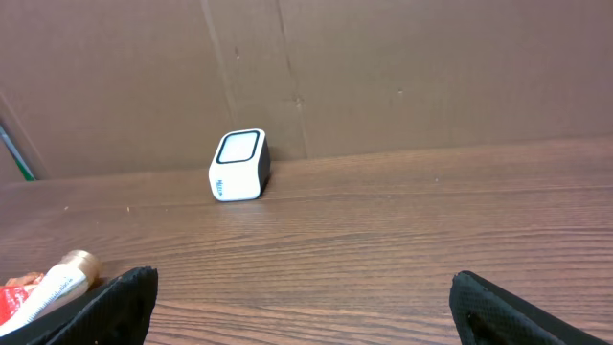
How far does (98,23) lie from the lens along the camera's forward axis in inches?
25.09

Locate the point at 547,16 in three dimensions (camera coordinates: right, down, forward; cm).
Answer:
(37.0, -23.4, 46.6)

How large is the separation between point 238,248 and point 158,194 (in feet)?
0.994

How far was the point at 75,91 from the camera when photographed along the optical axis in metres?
0.734

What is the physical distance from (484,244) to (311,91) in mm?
393

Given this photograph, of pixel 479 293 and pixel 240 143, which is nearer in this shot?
pixel 479 293

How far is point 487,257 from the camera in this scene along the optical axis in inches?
12.89

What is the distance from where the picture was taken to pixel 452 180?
476 millimetres

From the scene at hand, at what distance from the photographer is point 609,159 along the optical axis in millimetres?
450

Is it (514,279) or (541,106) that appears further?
(541,106)

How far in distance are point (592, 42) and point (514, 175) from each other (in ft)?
0.782

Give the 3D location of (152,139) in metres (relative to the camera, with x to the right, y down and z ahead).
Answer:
(-0.362, -0.076, 0.741)

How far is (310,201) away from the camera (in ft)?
1.627

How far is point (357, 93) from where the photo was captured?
0.582 m

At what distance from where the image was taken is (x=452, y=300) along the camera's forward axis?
94 mm

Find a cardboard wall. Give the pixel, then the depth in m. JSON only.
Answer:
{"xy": [384, 67], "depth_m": 0.551}

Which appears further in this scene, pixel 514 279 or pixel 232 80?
pixel 232 80

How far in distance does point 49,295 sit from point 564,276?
52.5 cm
